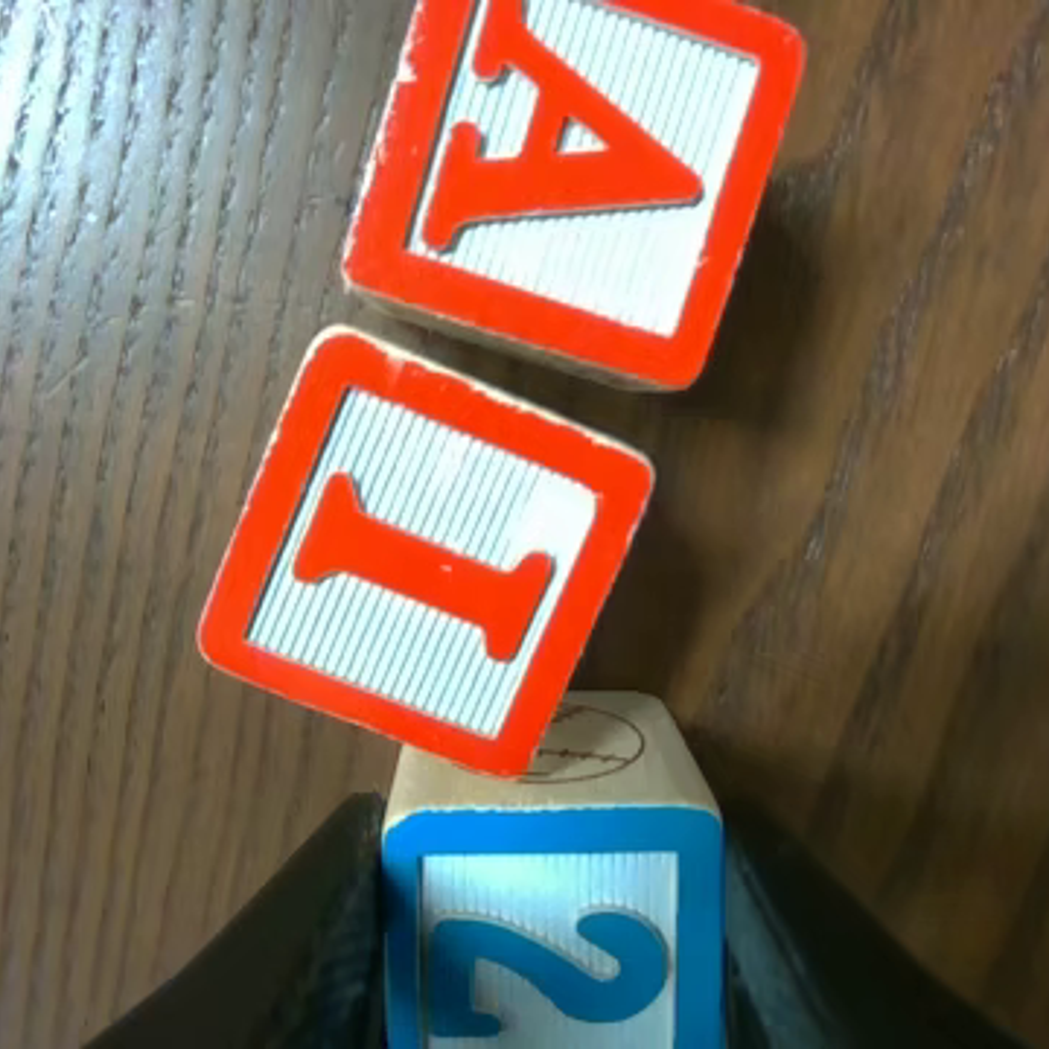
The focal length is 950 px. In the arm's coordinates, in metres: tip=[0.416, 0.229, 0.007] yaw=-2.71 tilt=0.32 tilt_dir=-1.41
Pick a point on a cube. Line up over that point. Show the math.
Cube: pixel (575, 176)
Going straight down, the gripper lands at: (534, 866)
Offset right in the picture: about 0.002 m
Offset up in the picture: about 0.063 m
Picture right, in the arm's axes = (cos(yaw), sin(yaw)) = (cos(-2.71), sin(-2.71)) = (-0.908, -0.418)
Picture up, in the arm's axes = (-sin(yaw), cos(yaw)) = (0.418, -0.908)
Move = offset right * picture right + offset up * picture up = 0.002 * (-0.908, -0.418) + 0.063 * (0.418, -0.908) = (0.025, -0.058) m
New position = tip + move = (0.416, 0.229) + (0.025, -0.058) = (0.441, 0.171) m
Distance to move = sqrt(0.025^2 + (-0.058)^2) = 0.063 m
Lined up already (within 0.02 m)? 0.063 >= 0.02, so no
